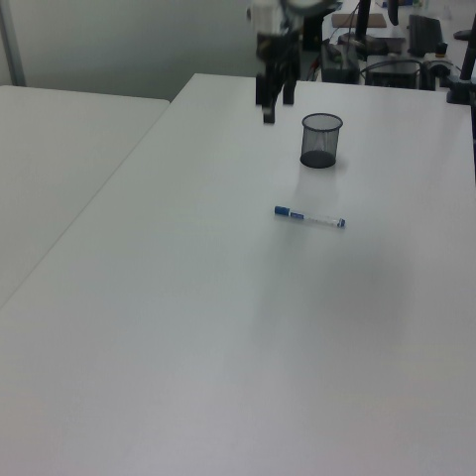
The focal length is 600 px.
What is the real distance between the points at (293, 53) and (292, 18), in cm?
6.4
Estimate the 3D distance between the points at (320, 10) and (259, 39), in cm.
17.7
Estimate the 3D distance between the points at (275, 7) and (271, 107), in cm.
17.8
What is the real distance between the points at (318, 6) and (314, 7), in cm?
0.6
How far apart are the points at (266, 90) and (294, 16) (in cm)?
13.1
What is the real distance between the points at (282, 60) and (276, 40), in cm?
3.9
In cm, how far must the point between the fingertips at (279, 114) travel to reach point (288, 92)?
5.1
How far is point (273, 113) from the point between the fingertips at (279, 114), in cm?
5.6
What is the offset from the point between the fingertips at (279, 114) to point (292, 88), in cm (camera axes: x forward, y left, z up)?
0.4, -2.6, 5.1
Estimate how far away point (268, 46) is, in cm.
106.9
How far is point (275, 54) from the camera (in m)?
1.071
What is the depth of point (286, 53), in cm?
106.9
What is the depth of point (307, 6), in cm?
91.0
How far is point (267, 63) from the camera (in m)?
1.089
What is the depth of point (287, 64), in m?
1.123
